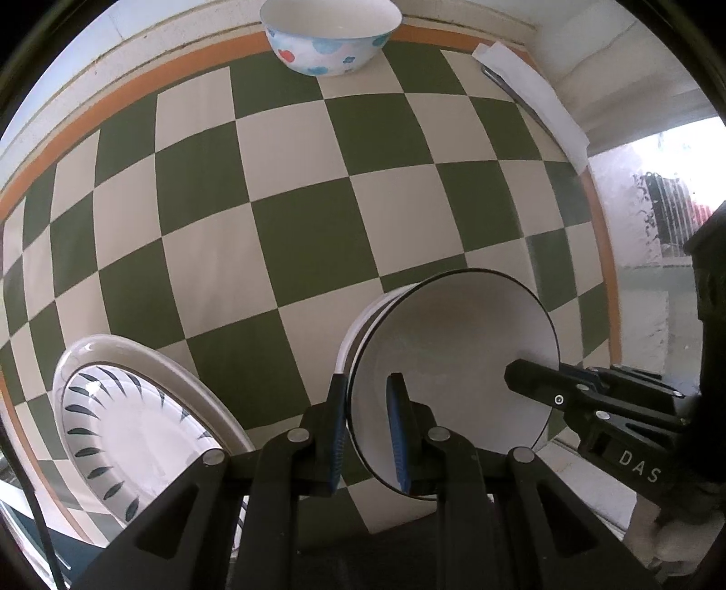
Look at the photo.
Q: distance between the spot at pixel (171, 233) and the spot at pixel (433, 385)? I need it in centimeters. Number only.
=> 21.3
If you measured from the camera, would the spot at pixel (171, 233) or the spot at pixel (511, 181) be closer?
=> spot at pixel (171, 233)
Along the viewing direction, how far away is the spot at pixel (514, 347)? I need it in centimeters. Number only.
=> 14.7
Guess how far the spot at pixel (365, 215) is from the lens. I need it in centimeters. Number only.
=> 19.8
